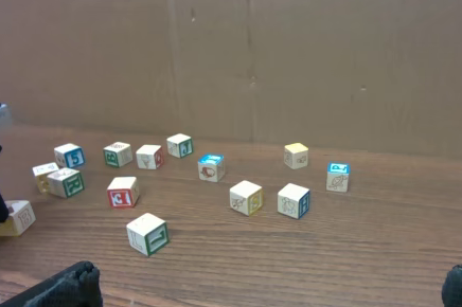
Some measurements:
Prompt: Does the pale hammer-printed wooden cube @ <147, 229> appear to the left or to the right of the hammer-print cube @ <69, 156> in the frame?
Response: Right.

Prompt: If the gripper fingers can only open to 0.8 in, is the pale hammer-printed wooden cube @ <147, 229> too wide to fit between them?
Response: Yes.

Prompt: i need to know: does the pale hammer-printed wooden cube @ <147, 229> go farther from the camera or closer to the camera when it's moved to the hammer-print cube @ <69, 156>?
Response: Farther.

